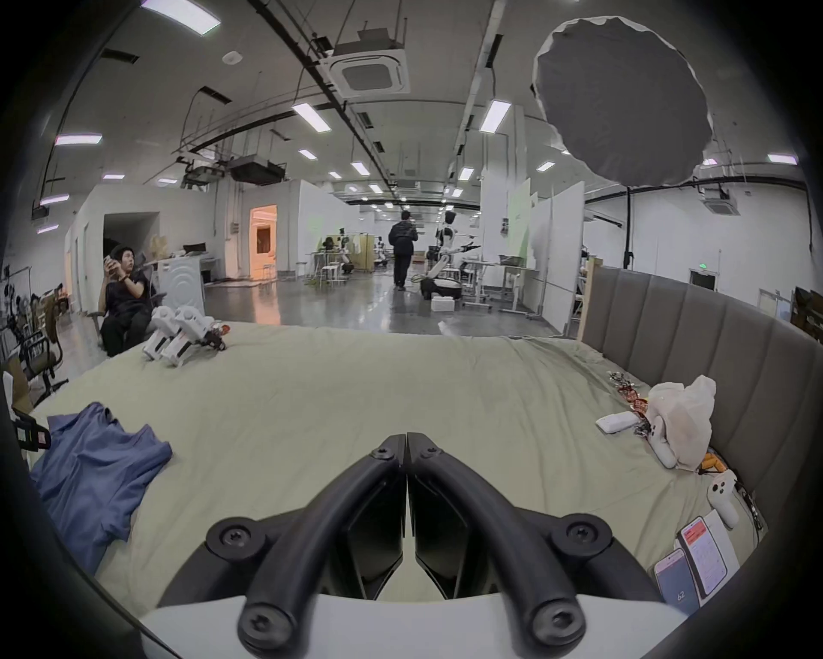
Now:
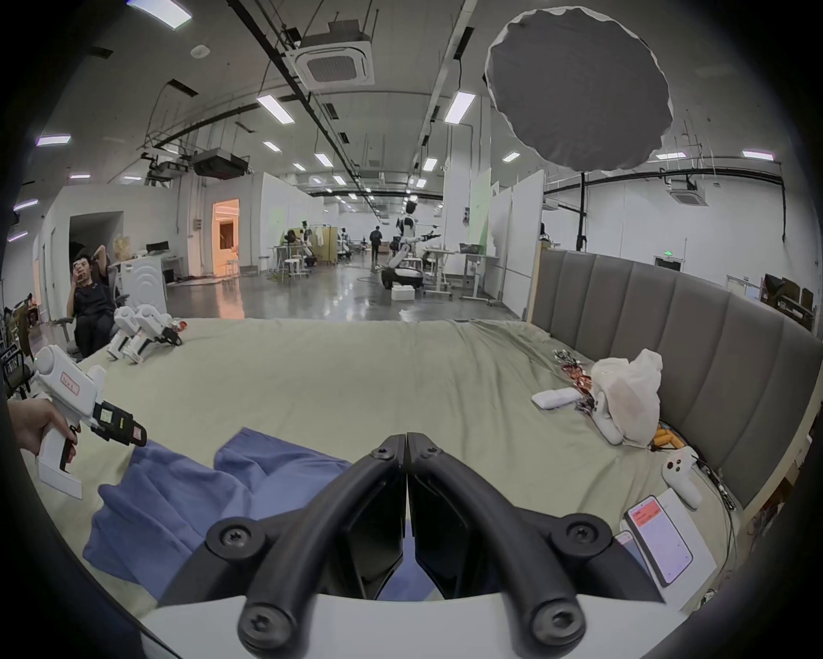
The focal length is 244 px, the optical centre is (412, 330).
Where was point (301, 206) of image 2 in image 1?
[338, 213]
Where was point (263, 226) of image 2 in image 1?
[300, 232]
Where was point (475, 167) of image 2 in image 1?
[511, 177]
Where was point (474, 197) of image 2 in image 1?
[512, 208]
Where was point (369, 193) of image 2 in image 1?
[405, 202]
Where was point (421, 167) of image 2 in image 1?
[457, 177]
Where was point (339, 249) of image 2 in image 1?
[376, 257]
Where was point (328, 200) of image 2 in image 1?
[364, 208]
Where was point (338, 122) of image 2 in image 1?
[374, 131]
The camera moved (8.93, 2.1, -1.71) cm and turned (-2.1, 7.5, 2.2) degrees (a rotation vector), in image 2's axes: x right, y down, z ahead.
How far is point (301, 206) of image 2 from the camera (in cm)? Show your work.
Match in image 1: (338, 213)
Lens distortion: too large to triangulate
Estimated depth ≈ 624.5 cm
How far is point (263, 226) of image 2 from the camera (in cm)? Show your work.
Match in image 1: (300, 232)
Lens distortion: too large to triangulate
Estimated depth ≈ 545.8 cm
